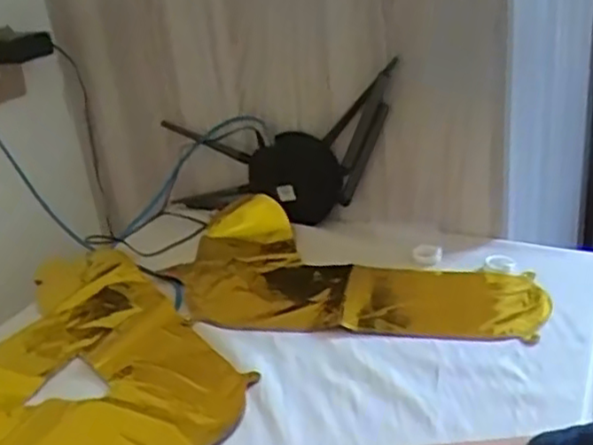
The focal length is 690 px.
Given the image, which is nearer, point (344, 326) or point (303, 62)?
point (344, 326)

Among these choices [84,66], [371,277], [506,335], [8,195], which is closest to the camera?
[506,335]

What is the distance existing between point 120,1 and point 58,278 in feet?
1.169

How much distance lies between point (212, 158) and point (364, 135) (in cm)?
22.1

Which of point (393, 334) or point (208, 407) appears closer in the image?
point (208, 407)

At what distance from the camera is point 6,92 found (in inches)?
35.96

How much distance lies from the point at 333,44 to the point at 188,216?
0.307 metres

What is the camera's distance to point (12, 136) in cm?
93.6

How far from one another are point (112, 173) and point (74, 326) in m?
0.353

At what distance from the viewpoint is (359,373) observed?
1.932ft

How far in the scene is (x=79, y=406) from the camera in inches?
22.66

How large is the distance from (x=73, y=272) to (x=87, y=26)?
327 millimetres

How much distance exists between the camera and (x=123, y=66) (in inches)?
36.08

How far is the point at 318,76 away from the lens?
0.774 m

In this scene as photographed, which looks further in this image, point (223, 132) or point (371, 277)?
point (223, 132)

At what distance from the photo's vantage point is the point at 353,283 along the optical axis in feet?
2.380

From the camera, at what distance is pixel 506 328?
0.630 meters

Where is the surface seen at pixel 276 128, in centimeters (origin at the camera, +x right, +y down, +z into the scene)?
(-2.4, -11.8, 86.4)

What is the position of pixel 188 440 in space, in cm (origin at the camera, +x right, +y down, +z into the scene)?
(-8.3, 16.6, 53.2)

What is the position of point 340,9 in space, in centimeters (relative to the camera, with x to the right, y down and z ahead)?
(4.7, -22.4, 72.5)

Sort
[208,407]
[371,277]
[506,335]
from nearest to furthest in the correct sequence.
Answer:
[208,407]
[506,335]
[371,277]

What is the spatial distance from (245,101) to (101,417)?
43.7cm

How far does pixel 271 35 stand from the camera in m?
0.775
